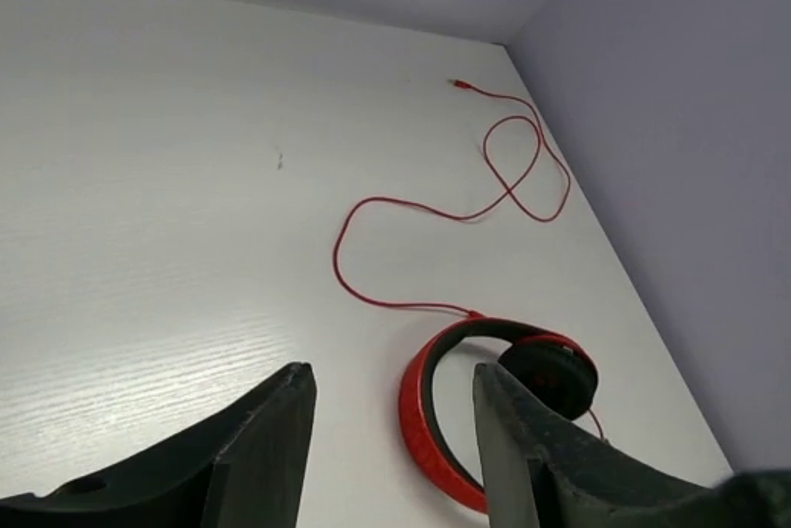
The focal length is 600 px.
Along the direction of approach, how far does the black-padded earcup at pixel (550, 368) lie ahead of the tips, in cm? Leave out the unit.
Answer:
19.8
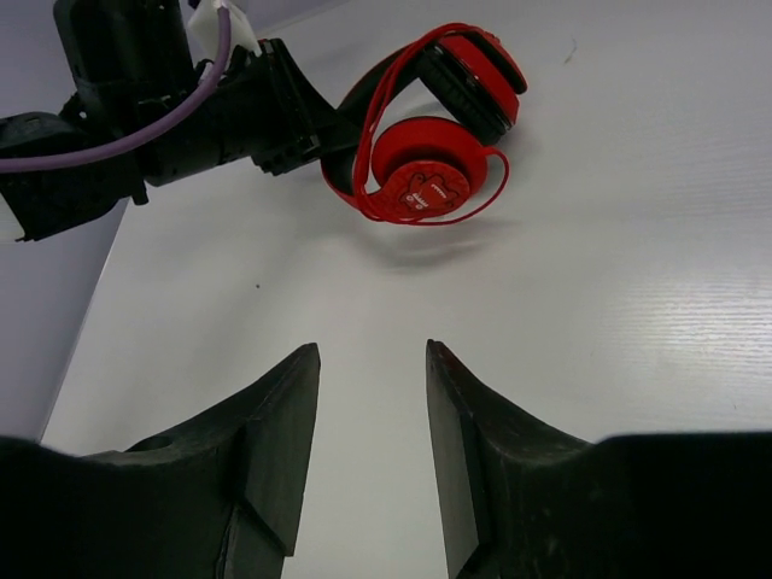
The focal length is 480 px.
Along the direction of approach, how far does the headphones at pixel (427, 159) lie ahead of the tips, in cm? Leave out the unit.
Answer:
20.6
